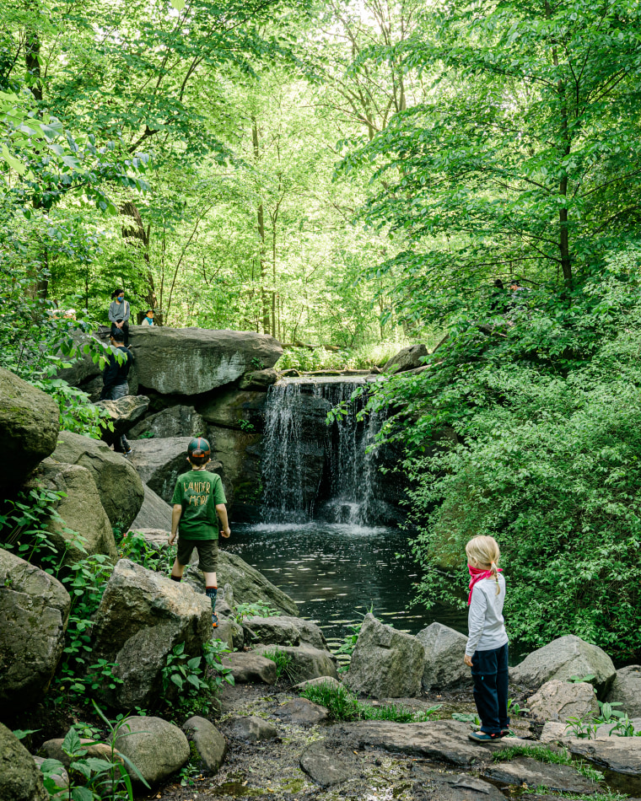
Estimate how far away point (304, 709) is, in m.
4.348
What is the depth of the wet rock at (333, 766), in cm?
346.3
